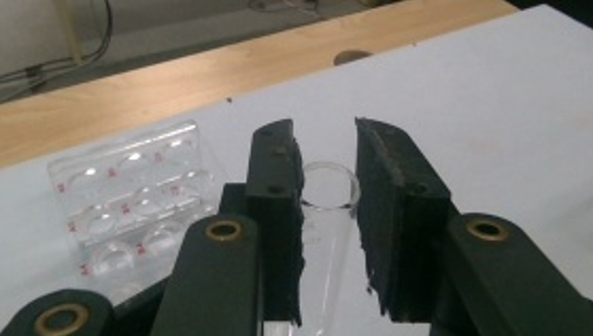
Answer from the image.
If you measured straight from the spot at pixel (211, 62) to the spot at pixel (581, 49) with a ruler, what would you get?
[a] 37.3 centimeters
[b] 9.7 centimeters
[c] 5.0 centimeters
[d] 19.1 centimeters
a
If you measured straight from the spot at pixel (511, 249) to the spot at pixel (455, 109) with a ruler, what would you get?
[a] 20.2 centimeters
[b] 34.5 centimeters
b
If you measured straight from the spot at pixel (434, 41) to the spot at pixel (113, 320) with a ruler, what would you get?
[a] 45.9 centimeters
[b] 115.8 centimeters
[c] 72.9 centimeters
a
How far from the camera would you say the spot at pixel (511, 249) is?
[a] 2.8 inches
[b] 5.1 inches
a
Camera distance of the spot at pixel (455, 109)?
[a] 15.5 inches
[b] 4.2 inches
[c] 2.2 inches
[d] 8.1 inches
a
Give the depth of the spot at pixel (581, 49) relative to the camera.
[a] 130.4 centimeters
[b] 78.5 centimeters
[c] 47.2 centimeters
c
